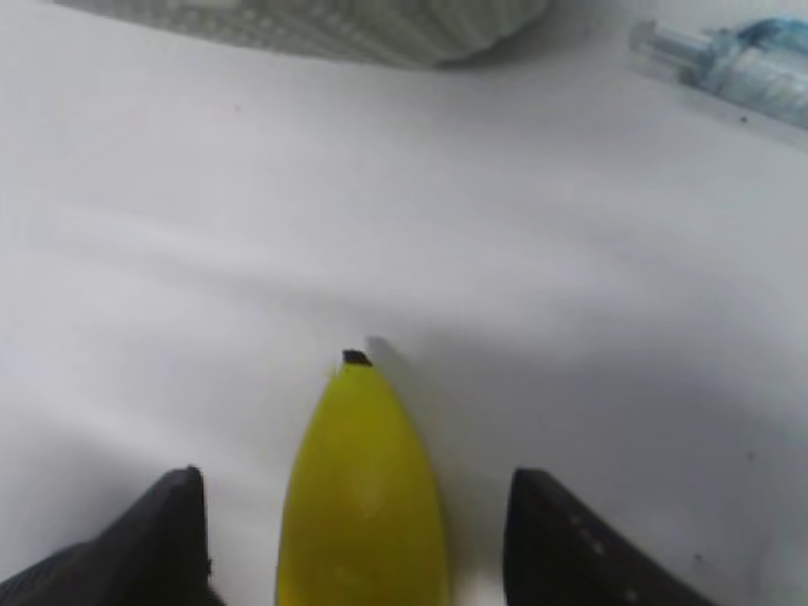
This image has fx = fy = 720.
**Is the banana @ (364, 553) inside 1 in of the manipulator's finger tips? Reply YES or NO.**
YES

